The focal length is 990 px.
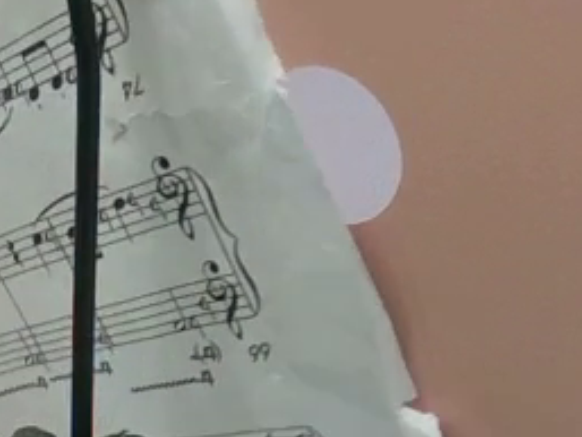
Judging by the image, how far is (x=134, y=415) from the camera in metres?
0.17

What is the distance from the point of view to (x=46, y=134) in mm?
147

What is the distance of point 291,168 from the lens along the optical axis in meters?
0.13

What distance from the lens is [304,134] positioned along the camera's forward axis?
0.13 m

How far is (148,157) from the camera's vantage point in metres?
0.14

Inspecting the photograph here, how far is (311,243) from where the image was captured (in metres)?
0.14

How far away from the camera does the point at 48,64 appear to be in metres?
0.14
